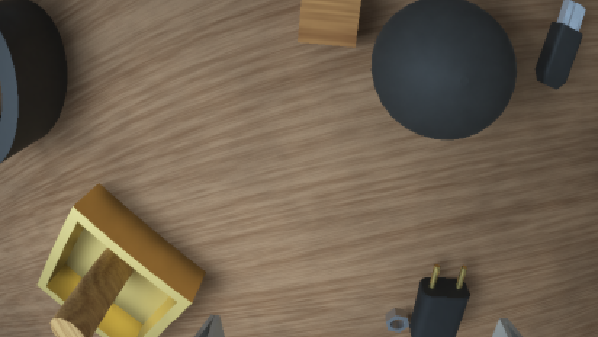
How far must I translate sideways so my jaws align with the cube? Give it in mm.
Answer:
Left: 12 millimeters
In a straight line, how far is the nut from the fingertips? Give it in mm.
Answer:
171 millimeters
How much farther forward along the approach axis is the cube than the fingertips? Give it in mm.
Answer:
97 millimeters
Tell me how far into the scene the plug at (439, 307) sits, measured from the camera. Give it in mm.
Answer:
251 millimeters
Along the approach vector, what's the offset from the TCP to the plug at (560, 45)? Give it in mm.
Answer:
107 millimeters
